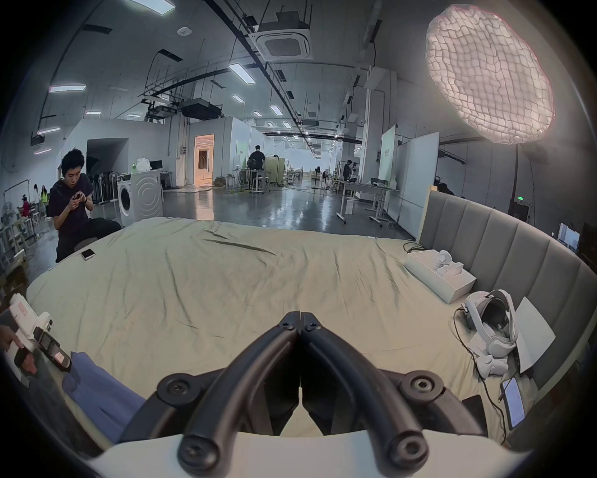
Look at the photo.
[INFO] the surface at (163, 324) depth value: 1.0ft.
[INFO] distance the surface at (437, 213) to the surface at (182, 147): 27.3ft.
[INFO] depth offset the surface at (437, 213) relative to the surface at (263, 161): -17.1ft.
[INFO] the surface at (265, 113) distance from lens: 20.8ft.
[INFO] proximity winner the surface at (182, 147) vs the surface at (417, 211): The surface at (417, 211).
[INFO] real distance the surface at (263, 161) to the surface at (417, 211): 17.5ft.
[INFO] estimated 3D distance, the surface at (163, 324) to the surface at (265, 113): 27.3ft.
